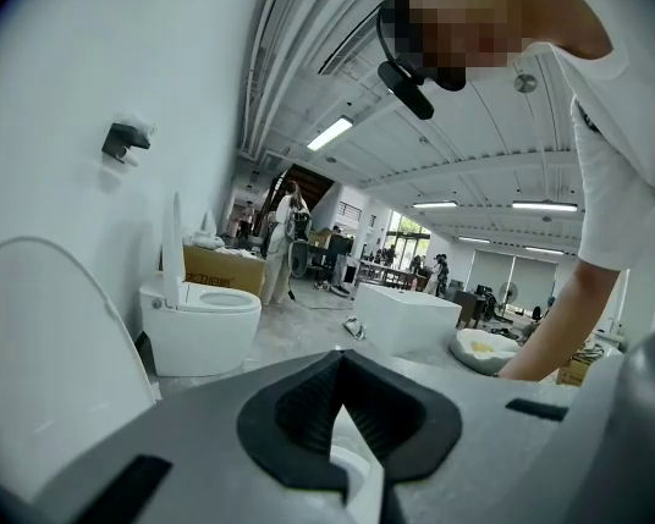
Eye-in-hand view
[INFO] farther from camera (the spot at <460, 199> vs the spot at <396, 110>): spot at <460, 199>
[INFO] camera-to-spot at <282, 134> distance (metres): 3.2
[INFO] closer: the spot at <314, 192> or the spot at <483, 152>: spot at <483, 152>
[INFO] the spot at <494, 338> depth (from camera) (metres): 1.8
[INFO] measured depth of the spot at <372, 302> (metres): 2.1
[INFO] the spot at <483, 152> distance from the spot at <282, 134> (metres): 3.6
